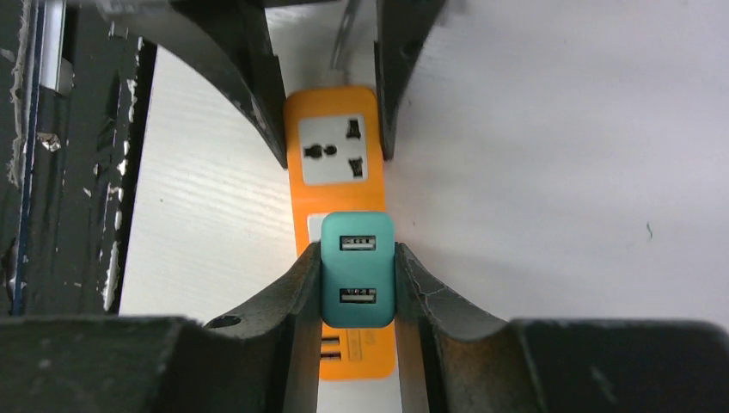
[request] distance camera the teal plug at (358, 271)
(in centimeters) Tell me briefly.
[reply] 12.6cm or so.
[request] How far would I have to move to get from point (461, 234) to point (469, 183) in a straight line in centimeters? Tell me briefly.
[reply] About 3.0cm apart.
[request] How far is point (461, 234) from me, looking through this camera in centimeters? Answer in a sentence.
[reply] Point (461, 234) sits about 22.1cm away.
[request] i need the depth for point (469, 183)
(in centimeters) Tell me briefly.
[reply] Depth: 21.7cm.
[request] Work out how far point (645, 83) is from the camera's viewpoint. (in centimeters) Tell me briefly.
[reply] Depth: 20.3cm.
